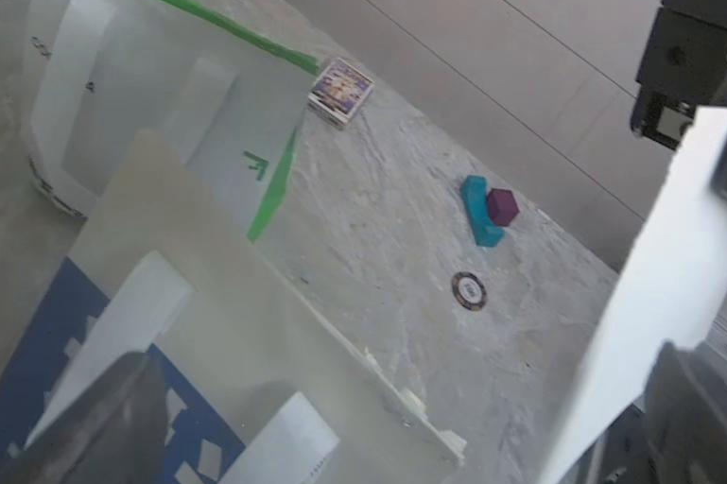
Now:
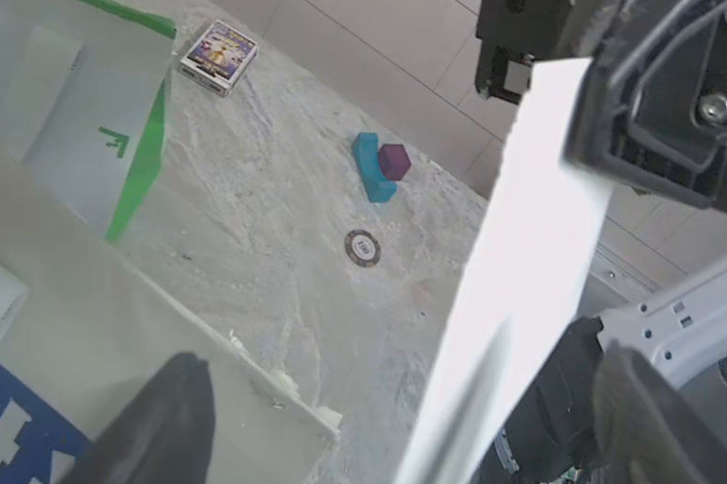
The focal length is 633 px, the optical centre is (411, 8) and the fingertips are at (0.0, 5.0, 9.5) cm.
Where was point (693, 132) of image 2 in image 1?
out of view
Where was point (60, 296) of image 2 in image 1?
[220, 300]
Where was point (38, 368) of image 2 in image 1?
[196, 363]
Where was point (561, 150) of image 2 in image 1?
[707, 181]
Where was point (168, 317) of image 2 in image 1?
[313, 329]
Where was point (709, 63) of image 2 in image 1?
out of view
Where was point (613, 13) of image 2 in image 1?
out of view
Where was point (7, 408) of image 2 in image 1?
[167, 395]
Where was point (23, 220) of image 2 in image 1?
[196, 229]
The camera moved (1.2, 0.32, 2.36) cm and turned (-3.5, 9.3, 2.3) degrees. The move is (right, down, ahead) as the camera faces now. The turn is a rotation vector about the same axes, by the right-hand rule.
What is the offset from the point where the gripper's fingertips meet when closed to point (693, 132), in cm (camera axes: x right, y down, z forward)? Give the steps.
Same point in image 1: out of view, so can't triangulate
Depth by eye ≈ 15.6 cm
Right of the camera ≈ 7.0 cm
Down from the camera ≈ 2.9 cm
From the fingertips = (right, down, depth) − fingertips = (7.0, 2.9, 15.6) − (0.0, 5.0, 9.5) = (7.0, -2.1, 6.1) cm
Would closing now pinch that exact spot? no
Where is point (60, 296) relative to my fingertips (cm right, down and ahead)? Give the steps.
Same point in image 1: (220, 300)
Lens distortion: small
Without the rotation = (220, 300) rotated by (3.5, -9.3, -2.3) degrees = (120, 281)
Shift in x = 120 − 60 = 60 px
Pixels from centre = 120 − 411 = -291 px
Depth = (focal length × move right − pixels from centre × move ahead) / shift = (633 × 1.2 − (-291) × 2.36) / 60 = (759.6 − (-686.76)) / 60 = 1446.36 / 60 = 24.1 cm
Right of the camera ≈ -13.2 cm
Down from the camera ≈ 10.3 cm
From the fingertips = (right, down, depth) − fingertips = (-13.2, 10.3, 24.1) − (0.0, 5.0, 9.5) = (-13.2, 5.3, 14.6) cm
Would closing now pinch that exact spot? no
